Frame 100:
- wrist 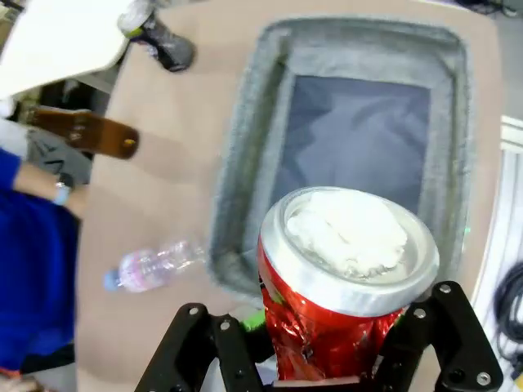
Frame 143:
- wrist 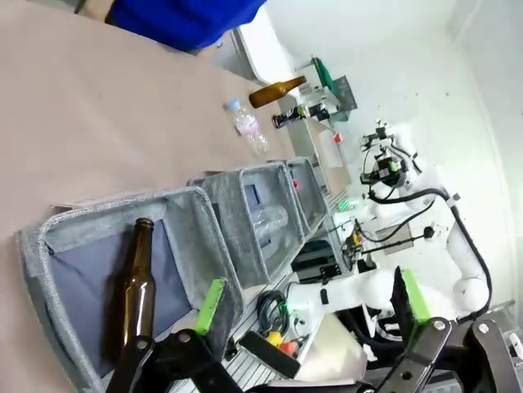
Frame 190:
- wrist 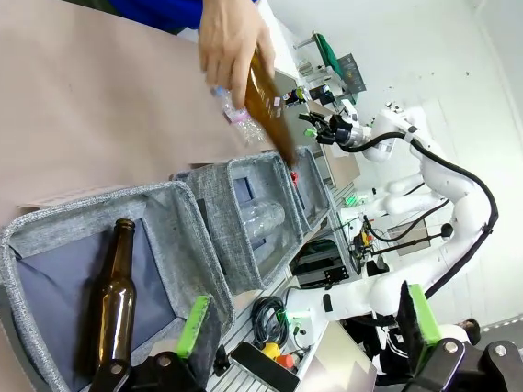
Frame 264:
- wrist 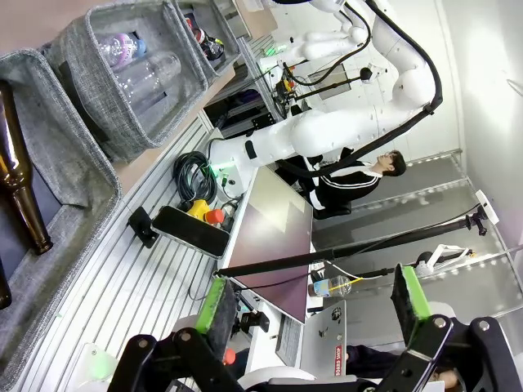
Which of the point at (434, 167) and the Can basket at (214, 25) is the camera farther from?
point at (434, 167)
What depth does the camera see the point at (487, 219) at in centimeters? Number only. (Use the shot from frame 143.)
282.2
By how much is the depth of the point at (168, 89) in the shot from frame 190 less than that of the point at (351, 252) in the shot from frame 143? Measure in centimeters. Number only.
157.3
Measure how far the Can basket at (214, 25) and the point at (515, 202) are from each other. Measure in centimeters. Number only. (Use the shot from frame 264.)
292.9
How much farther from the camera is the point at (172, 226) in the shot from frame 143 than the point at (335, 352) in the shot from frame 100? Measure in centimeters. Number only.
37.5
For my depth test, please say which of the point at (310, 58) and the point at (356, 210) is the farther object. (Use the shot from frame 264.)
point at (356, 210)
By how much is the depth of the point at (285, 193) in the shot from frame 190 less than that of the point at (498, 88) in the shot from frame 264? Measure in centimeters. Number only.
120.4
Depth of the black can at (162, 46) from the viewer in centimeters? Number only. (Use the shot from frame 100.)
35.6
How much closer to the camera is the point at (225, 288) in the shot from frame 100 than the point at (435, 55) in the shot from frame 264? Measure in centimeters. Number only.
244.2
